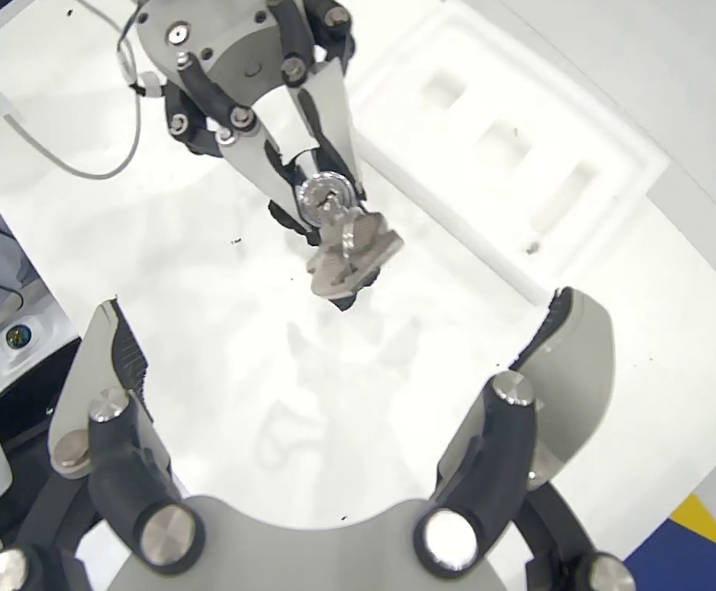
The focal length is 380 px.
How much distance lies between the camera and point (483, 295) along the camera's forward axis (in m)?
0.423

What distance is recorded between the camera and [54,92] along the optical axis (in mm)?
430

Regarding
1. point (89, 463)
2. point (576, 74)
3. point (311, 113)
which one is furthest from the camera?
point (576, 74)

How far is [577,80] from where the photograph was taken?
42.65 inches

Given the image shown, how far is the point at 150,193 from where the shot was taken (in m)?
0.422

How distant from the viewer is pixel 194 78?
14.1cm

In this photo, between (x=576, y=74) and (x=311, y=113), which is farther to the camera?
(x=576, y=74)

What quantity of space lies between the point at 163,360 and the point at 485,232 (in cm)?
37.5

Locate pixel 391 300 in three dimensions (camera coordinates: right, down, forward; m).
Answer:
(0.035, 0.005, 0.419)

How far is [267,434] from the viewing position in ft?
1.306

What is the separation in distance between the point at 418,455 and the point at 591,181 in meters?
0.345

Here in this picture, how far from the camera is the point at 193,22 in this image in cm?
14.2

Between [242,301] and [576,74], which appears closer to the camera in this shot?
[242,301]

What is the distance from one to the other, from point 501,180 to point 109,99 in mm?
488

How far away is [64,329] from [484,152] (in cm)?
74.1

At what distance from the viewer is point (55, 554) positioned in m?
0.066

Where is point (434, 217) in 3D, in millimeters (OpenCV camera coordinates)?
(85, -88, 427)

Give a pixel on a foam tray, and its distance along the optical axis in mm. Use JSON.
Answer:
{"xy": [539, 139], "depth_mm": 411}
